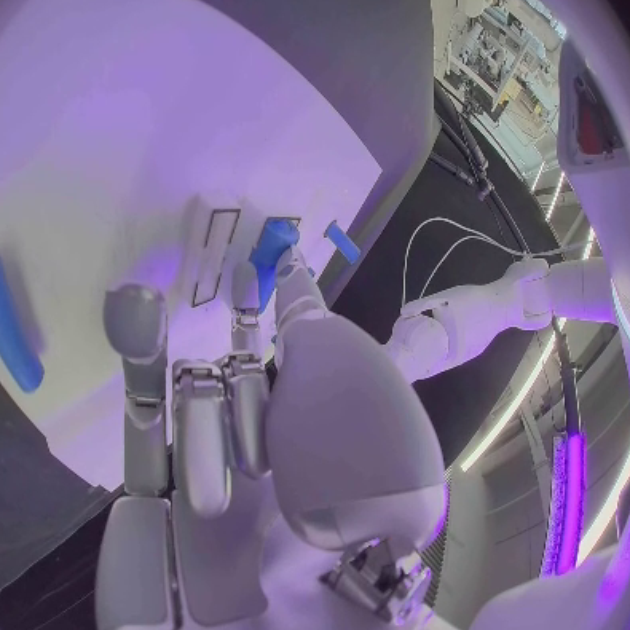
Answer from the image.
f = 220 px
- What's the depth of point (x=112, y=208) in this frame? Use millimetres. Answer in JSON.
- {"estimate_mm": 54}
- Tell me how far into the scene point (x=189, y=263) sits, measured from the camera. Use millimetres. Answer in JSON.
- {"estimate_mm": 107}
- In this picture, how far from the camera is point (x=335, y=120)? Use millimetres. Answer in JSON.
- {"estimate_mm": 137}
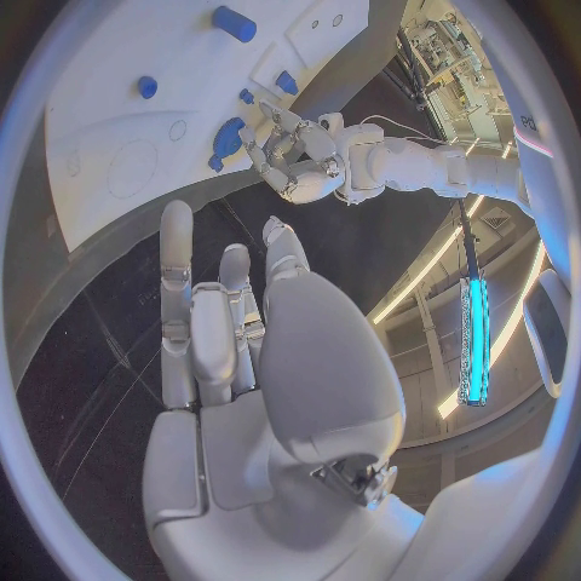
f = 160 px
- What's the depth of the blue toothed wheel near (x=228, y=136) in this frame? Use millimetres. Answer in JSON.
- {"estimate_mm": 201}
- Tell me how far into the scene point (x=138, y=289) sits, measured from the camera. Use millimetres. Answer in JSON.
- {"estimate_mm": 546}
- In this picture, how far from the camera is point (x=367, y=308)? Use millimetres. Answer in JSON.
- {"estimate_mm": 1174}
